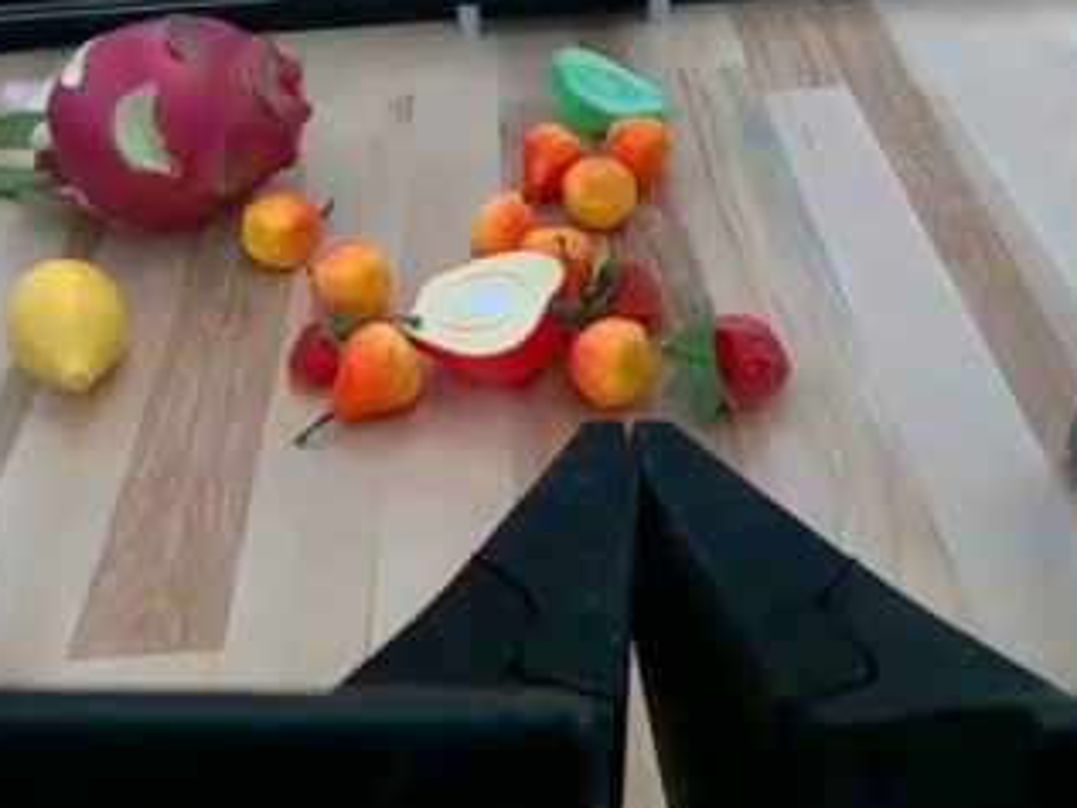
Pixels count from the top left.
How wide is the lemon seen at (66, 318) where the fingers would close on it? about 4.1 cm
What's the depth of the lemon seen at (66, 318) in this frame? about 39.6 cm
